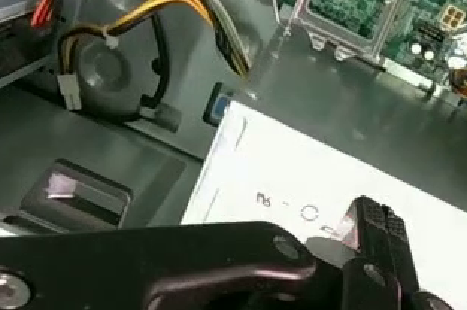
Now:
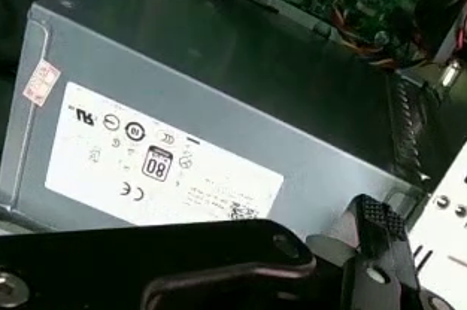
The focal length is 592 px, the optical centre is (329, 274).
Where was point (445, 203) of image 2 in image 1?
out of view
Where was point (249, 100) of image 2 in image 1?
[419, 185]
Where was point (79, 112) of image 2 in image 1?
[259, 195]
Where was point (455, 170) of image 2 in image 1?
out of view
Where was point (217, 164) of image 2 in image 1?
hidden
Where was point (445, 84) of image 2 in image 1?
out of view
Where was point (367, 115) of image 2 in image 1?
out of view
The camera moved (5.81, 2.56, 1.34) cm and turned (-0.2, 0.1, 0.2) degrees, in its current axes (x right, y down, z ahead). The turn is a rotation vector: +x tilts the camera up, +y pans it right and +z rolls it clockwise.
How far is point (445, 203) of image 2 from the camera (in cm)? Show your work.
Match in image 1: out of view, so can't triangulate
Depth ≈ 19.2 cm
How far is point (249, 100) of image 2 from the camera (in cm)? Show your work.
Match in image 1: (419, 185)
Lens distortion: small
With the camera's turn undone = (419, 185) rotated by (0.2, -0.1, -0.2) degrees = (418, 183)
Shift in x = 418 − 249 = 169 px
Pixels from centre = 418 − 329 = 89 px
Depth = (focal length × move right − pixels from centre × move ahead) ÷ shift = (592 × 5.81 − 89 × 1.34) ÷ 169 = (3439.52 − 119.26) ÷ 169 = 3320.26 ÷ 169 = 19.6 cm
